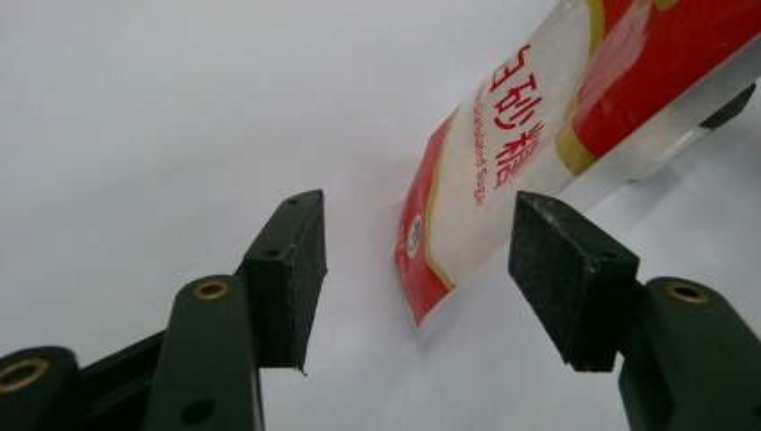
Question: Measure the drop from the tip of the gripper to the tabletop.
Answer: I'd estimate 106 millimetres.

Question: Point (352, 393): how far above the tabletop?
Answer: It's 0 millimetres up.

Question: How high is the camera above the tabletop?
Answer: The camera is at 197 millimetres.

